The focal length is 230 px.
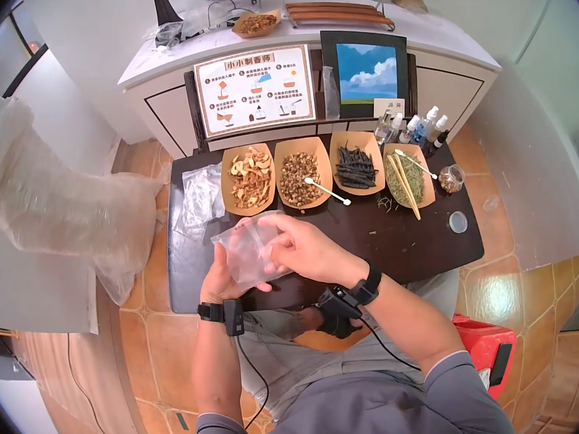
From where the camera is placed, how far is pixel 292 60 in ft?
1.545

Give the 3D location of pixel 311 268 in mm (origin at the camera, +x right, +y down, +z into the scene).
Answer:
(29, 69, 300)

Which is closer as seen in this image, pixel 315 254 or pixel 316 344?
pixel 315 254

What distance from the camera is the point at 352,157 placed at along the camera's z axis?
1.683 feet

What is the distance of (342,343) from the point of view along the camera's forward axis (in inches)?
35.84

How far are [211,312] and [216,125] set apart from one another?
0.448 m

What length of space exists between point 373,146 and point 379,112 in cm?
12.6

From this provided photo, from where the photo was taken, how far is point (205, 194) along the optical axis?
48.8 cm

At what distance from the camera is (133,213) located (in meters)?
0.910

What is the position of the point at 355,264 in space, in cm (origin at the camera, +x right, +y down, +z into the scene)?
(8.8, 6.4, 29.4)

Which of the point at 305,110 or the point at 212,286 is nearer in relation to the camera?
the point at 212,286

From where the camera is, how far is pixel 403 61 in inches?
18.18

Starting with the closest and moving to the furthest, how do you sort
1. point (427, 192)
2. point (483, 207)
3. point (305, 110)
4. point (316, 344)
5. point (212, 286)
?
point (212, 286)
point (427, 192)
point (305, 110)
point (316, 344)
point (483, 207)

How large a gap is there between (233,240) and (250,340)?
0.275 metres

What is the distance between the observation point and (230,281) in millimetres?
395

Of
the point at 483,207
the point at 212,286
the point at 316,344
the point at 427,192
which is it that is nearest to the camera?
the point at 212,286

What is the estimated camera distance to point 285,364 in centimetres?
47.1

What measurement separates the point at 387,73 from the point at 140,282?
144.7 cm

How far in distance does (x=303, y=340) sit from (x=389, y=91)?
98.6 centimetres

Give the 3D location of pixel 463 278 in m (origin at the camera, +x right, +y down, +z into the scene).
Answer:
(0.909, 0.326, 0.917)

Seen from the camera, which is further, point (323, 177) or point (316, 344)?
point (316, 344)

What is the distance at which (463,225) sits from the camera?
0.444 metres

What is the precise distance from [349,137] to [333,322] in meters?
0.599
